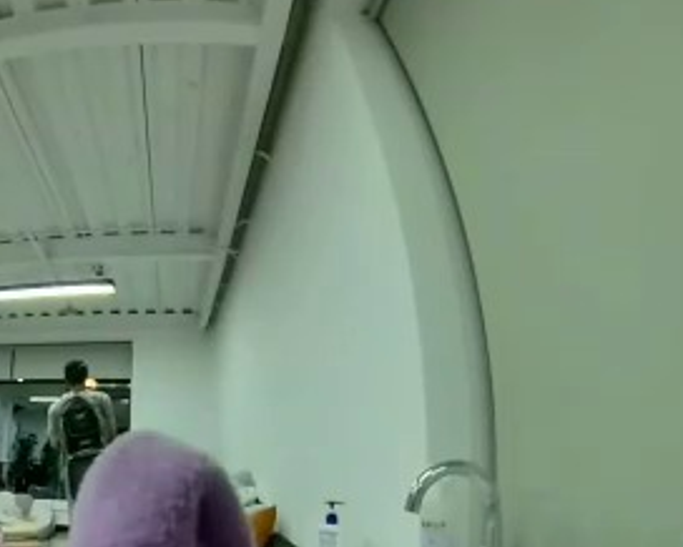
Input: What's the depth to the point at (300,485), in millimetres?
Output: 1444mm
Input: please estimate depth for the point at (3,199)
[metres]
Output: 2.088m
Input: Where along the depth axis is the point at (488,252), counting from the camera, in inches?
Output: 39.4in
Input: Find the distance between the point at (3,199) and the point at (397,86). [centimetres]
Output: 257.0cm
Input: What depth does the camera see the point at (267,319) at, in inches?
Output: 87.1in
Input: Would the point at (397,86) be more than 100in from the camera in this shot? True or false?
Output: false
